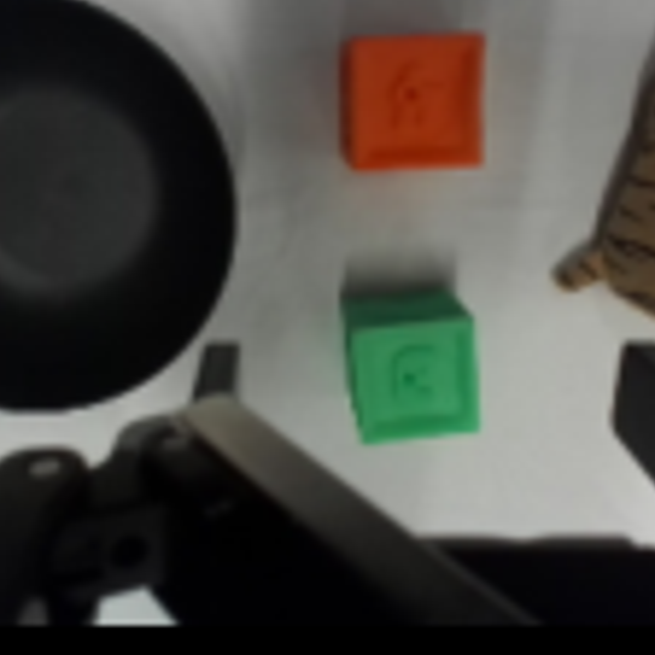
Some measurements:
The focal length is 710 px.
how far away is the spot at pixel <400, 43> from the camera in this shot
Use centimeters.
It's 28 cm away.

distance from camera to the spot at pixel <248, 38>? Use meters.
Estimated at 0.33 m.

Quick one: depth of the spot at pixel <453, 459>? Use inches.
16 in, roughly.

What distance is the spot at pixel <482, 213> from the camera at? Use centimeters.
36 cm from the camera.

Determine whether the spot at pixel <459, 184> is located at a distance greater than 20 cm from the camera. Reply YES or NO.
YES.

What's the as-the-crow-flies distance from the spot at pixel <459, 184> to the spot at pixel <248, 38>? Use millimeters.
Roughly 126 mm in a straight line.

